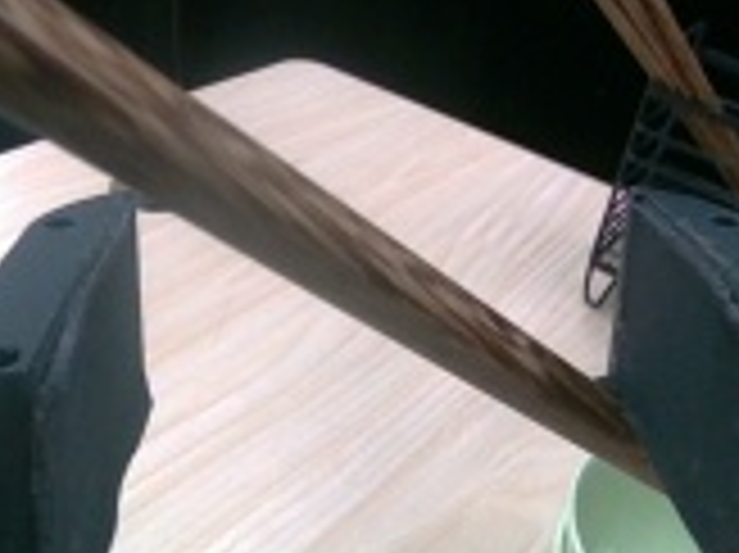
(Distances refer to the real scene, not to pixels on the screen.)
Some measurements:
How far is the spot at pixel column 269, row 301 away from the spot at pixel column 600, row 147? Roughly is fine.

approximately 81 centimetres

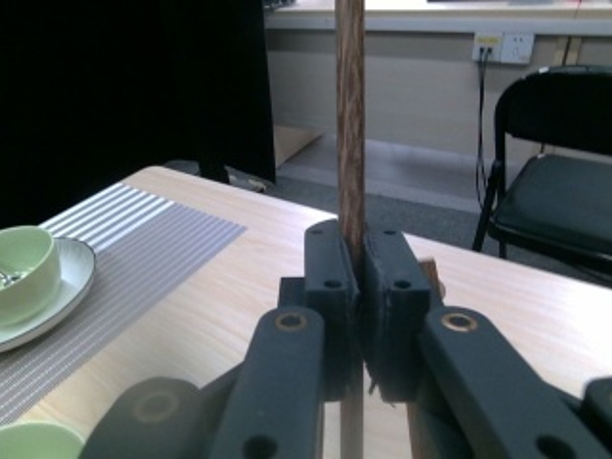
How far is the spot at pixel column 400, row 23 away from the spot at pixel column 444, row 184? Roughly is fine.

approximately 72 centimetres

